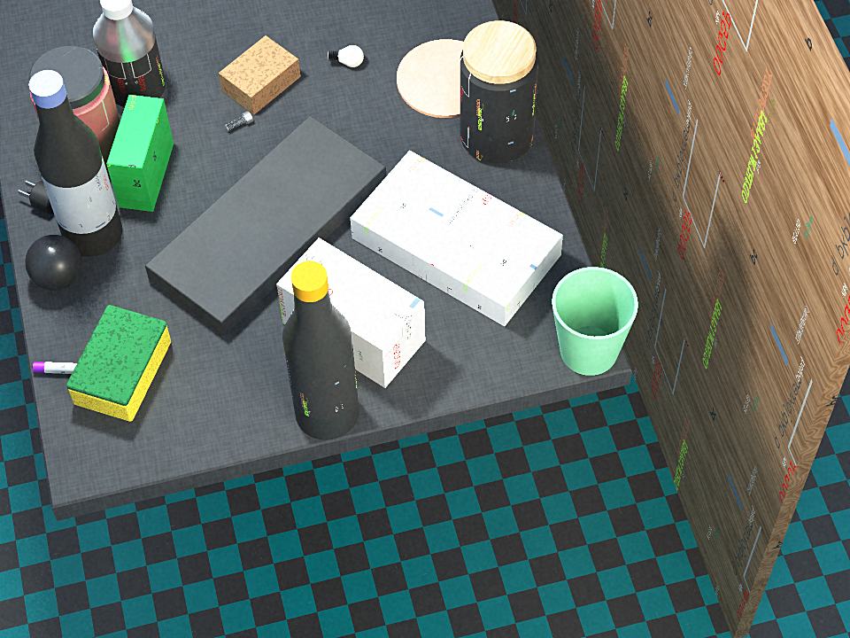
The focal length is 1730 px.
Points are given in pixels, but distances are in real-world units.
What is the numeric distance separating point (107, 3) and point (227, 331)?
34.5 cm

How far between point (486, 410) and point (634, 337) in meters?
0.906

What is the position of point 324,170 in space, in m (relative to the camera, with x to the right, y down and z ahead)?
(-0.101, -0.149, 1.738)

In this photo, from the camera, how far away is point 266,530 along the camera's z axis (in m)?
2.437

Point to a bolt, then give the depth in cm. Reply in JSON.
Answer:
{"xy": [240, 120], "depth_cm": 179.4}

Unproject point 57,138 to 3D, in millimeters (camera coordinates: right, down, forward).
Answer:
(-334, -164, 1577)

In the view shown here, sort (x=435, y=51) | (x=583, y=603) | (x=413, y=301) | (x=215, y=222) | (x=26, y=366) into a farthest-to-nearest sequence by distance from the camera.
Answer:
1. (x=26, y=366)
2. (x=583, y=603)
3. (x=435, y=51)
4. (x=215, y=222)
5. (x=413, y=301)

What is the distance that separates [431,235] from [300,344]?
25.3cm

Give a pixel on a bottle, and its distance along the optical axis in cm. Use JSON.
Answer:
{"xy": [128, 52], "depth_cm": 172.4}

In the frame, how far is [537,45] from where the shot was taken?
269.0 cm

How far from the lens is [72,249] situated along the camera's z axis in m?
1.669

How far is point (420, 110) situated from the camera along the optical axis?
1.803m

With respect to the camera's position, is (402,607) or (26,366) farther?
(26,366)

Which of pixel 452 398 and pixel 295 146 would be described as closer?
pixel 452 398

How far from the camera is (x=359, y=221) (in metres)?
1.689

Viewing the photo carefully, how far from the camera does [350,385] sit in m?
1.547

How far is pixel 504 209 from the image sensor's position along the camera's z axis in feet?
5.559

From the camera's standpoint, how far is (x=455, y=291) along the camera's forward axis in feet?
5.491

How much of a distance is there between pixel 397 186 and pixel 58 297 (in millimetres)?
350
